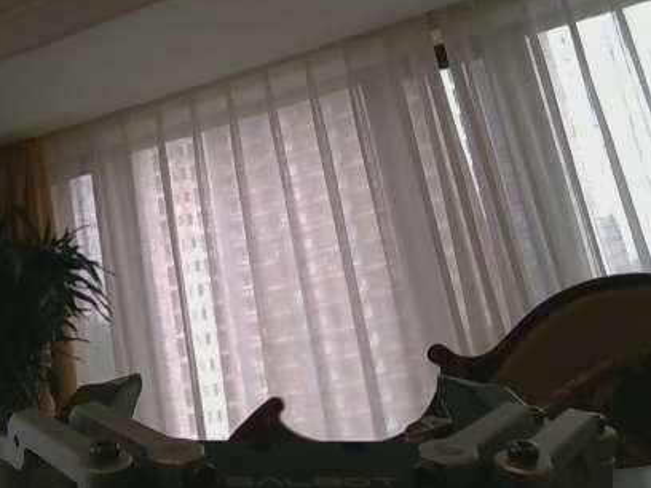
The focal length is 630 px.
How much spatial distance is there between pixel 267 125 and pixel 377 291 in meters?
0.90

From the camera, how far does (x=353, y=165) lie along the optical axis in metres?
2.70

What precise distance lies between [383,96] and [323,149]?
0.34 metres

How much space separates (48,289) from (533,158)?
1.92m

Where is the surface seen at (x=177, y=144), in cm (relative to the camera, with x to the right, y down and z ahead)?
(-69.7, -47.2, 290.3)

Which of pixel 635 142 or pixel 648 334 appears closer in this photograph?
pixel 648 334

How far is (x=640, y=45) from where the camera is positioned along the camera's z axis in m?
2.54

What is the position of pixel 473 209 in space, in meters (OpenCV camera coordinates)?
(0.586, -0.138, 2.576)

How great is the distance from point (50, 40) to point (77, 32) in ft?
0.35

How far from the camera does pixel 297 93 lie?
9.209ft

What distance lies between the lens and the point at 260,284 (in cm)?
270.8

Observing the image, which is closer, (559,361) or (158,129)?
(559,361)

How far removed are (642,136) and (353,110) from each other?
44.07 inches

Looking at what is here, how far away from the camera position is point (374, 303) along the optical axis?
8.501 ft

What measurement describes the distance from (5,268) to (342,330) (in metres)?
1.32

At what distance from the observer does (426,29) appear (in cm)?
273.1

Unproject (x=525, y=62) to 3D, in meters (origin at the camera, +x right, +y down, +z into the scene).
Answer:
(0.812, -0.741, 2.637)

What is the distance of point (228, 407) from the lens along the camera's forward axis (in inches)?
104.50

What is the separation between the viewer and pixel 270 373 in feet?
8.66

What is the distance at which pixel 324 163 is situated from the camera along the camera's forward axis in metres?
2.73
